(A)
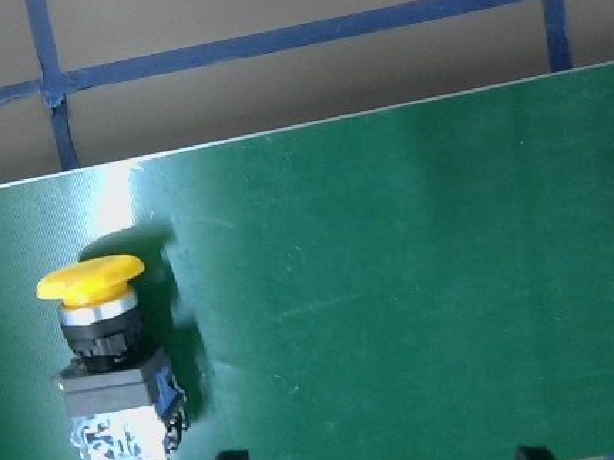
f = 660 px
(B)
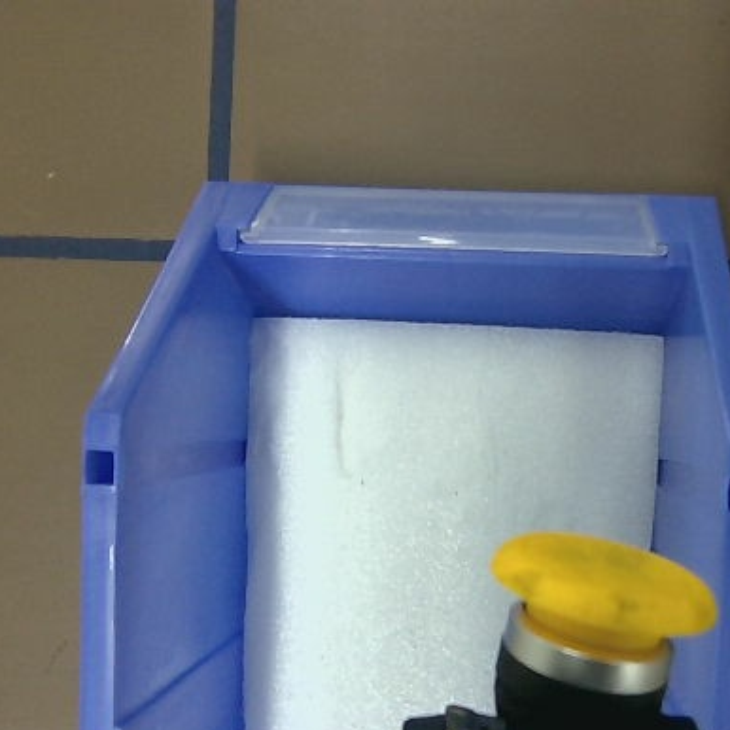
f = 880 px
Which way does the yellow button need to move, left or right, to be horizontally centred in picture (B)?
left

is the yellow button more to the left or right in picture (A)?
left

